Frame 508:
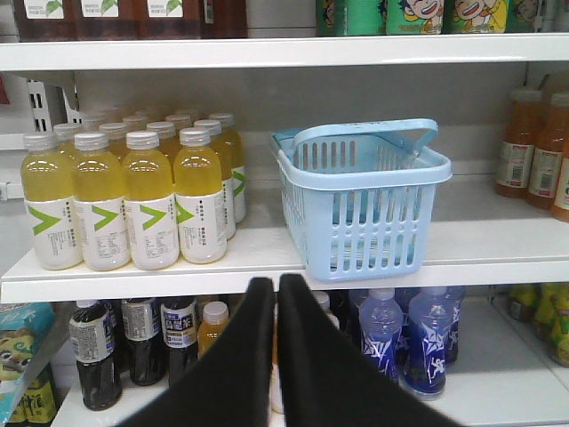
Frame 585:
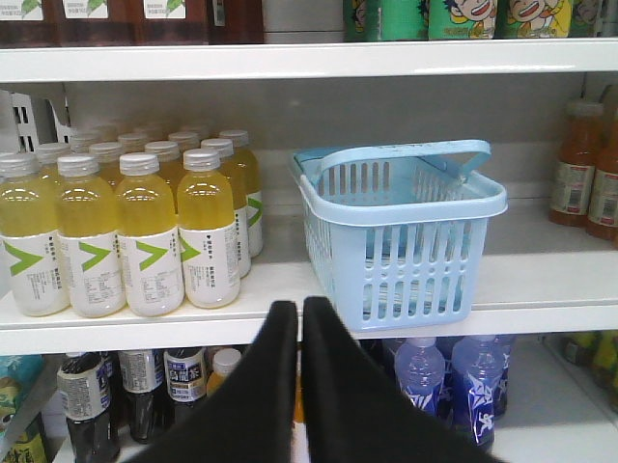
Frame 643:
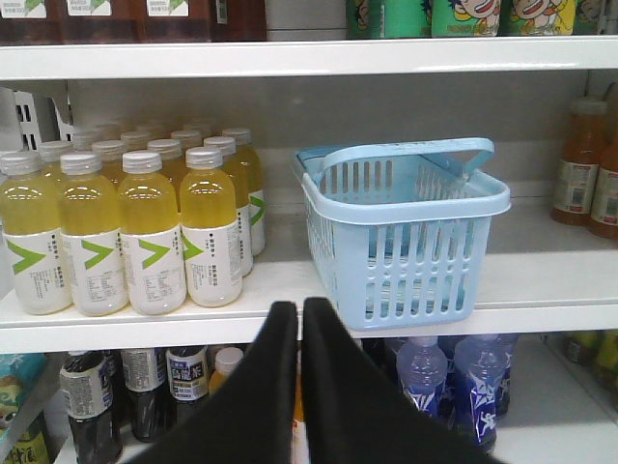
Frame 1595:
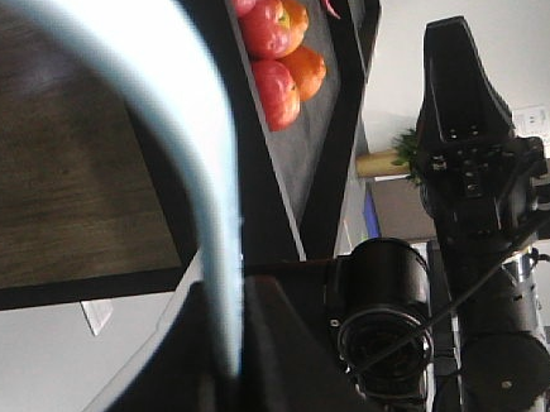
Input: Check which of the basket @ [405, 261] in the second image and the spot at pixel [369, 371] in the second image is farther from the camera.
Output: basket @ [405, 261] in the second image
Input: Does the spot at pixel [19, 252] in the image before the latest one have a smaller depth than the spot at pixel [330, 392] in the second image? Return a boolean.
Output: false
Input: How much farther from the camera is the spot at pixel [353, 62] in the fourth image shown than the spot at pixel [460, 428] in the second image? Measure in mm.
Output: 1147
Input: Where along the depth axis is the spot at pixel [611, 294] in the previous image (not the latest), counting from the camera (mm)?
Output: 579
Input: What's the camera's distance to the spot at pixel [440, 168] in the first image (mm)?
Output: 502
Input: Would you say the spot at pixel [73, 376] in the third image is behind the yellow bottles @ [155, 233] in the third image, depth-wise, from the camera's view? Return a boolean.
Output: true
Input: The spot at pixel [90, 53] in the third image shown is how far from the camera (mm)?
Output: 440
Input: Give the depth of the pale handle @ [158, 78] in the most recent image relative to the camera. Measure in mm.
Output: 74
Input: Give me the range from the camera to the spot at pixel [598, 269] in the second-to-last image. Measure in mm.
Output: 640
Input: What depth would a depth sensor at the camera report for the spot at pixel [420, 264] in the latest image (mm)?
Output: 452
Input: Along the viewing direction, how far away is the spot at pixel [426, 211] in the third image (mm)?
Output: 445
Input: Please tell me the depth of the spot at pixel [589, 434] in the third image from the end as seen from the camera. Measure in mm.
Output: 752
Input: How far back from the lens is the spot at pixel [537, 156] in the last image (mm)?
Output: 376
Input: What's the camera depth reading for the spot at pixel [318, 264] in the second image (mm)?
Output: 586
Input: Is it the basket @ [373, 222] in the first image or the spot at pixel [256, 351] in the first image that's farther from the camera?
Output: basket @ [373, 222] in the first image
